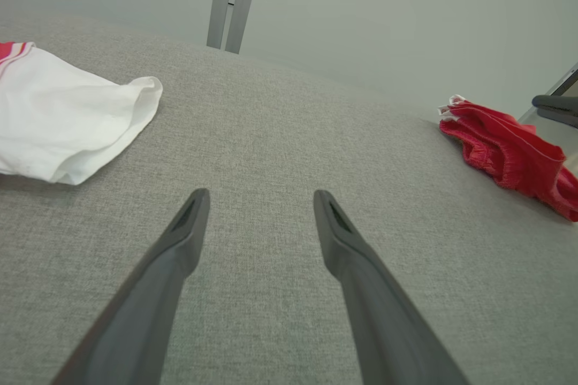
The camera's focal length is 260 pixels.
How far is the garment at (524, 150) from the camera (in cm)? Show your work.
Physical size ~ 7.3 cm
Edges: (506, 189), (535, 129)
Size in the image = sqrt((535 - 506)**2 + (189 - 129)**2) = 67 px
Depth = focal length * physical size / size in the image = 260 * 7.3 / 67 = 28.3 cm
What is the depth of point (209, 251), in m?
0.145
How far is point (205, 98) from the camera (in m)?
0.240
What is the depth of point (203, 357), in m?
0.116
